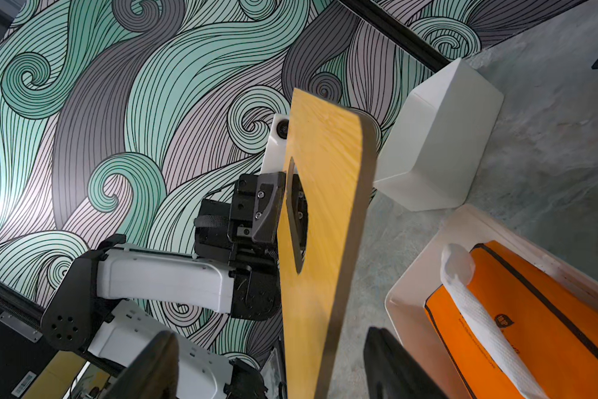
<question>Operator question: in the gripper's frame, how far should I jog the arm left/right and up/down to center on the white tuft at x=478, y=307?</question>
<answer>right: 5.7 in, down: 3.2 in</answer>
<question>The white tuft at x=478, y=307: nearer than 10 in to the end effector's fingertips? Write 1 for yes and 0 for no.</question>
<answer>1</answer>
